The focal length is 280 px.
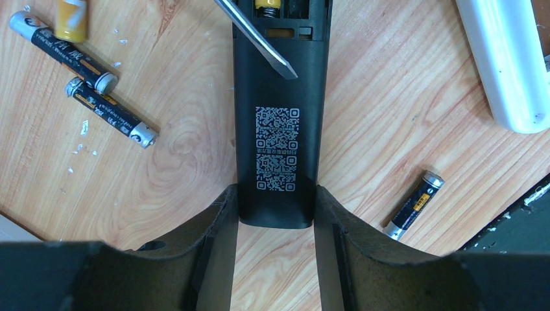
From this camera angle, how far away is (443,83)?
130mm

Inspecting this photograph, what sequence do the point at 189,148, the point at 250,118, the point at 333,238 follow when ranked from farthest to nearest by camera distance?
the point at 189,148, the point at 250,118, the point at 333,238

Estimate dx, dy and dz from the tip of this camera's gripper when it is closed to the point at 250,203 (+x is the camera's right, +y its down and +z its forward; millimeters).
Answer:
(-12, 4, -17)

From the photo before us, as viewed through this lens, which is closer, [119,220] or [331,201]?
[331,201]

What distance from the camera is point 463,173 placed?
0.148 metres

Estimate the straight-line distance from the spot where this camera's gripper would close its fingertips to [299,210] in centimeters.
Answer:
2.1

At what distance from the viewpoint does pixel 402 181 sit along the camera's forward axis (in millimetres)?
150

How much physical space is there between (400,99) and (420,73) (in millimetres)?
14

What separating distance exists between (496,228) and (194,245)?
172 millimetres

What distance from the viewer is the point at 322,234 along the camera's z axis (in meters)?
0.112

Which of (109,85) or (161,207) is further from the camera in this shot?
(161,207)

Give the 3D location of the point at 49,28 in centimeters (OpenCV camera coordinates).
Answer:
(-10.0, -5.6, 12.0)

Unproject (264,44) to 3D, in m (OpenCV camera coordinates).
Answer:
(-0.006, -0.040, 0.098)

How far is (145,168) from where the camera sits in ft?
0.483

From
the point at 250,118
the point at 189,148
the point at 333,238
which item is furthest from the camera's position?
the point at 189,148

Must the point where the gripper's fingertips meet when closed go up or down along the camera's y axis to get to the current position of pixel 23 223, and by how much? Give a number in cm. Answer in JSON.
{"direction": "down", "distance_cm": 2.0}

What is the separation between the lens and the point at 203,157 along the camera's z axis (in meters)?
0.145

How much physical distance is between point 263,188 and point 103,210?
98 millimetres

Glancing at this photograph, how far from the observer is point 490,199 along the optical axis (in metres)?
0.154

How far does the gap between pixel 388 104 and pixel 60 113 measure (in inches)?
6.29

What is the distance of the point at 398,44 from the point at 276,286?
11.2cm

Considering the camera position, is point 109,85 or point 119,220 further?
point 119,220

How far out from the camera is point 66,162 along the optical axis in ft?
0.479

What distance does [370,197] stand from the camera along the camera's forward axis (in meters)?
0.154

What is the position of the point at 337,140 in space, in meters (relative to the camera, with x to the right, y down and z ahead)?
(0.029, -0.009, 0.141)

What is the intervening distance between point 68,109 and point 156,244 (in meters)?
0.103

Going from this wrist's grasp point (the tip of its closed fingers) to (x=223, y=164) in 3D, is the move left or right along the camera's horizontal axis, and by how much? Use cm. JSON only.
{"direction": "left", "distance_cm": 2.8}
